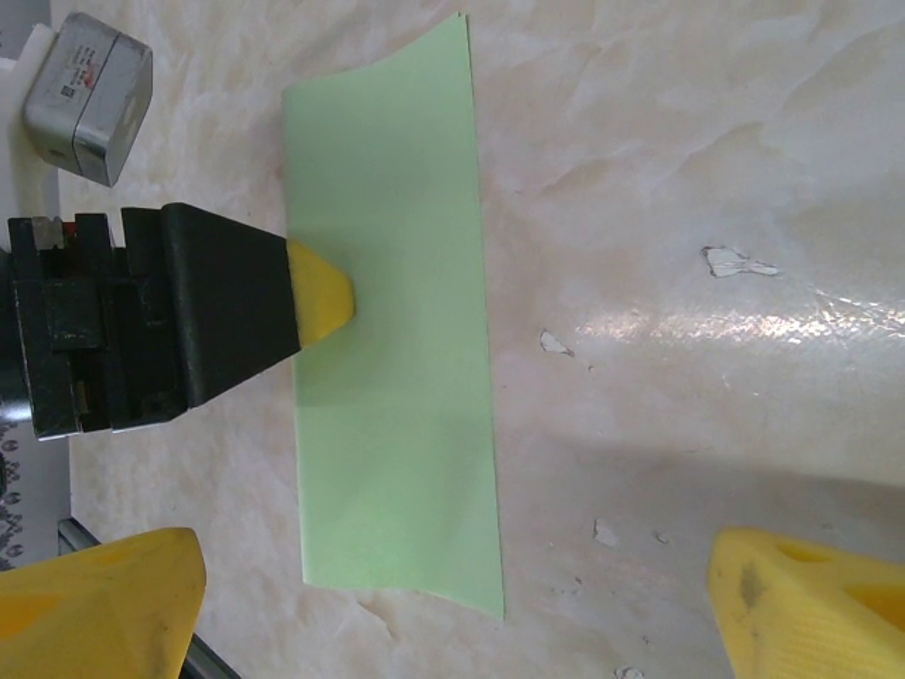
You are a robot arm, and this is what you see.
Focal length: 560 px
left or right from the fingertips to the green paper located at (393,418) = left
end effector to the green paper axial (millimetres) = 111
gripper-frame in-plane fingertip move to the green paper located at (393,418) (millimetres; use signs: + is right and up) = (-23, -45)
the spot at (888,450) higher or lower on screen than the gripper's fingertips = higher
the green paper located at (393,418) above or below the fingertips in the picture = above
